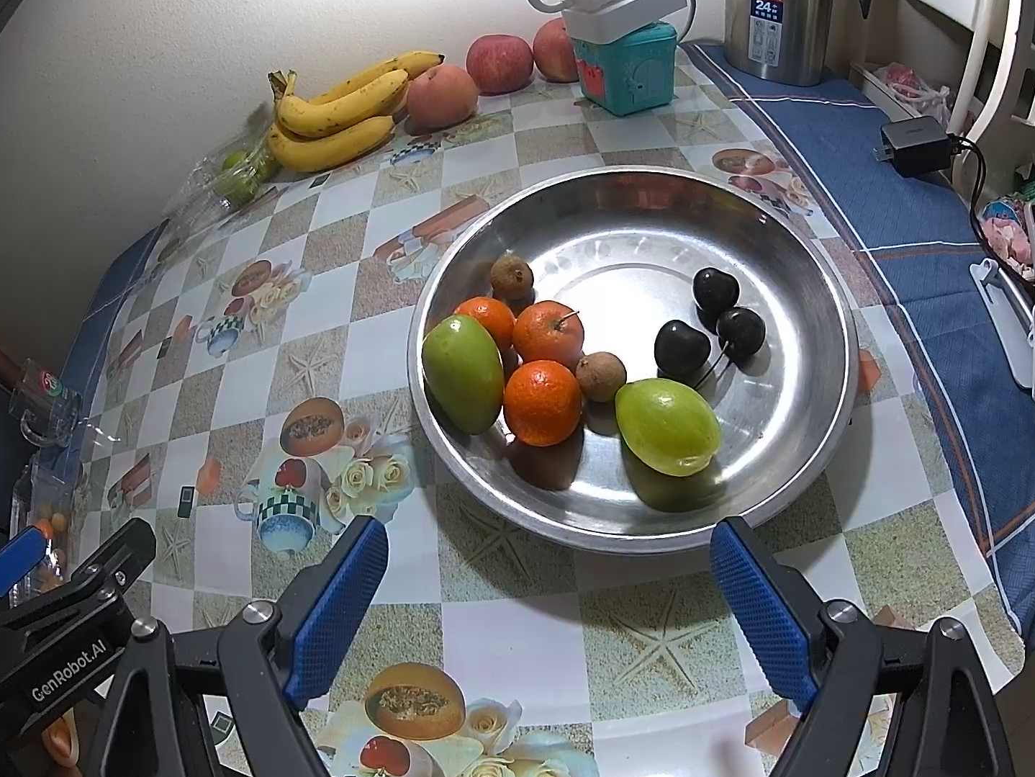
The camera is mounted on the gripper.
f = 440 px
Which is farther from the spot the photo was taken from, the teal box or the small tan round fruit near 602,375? teal box
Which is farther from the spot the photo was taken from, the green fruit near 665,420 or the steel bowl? steel bowl
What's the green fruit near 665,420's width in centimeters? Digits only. 5.0
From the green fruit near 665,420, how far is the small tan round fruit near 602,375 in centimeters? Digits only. 4.1
